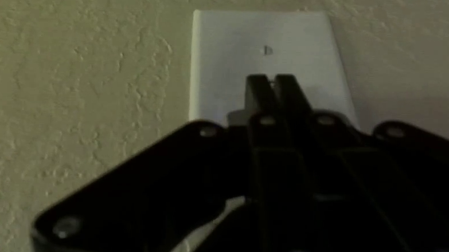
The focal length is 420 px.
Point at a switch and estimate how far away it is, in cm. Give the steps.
Location: (238, 54)
Opposite edges: (190, 66), (344, 70)
Apparent size = √((344 - 190)² + (70 - 66)²) = 154 px
Physical size ≈ 8.1 cm
Distance = focal length × physical size / apparent size = 420 × 8.1 / 154 = 22.1 cm
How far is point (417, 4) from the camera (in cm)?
26.1
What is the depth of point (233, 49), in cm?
23.2
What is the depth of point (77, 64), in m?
0.231
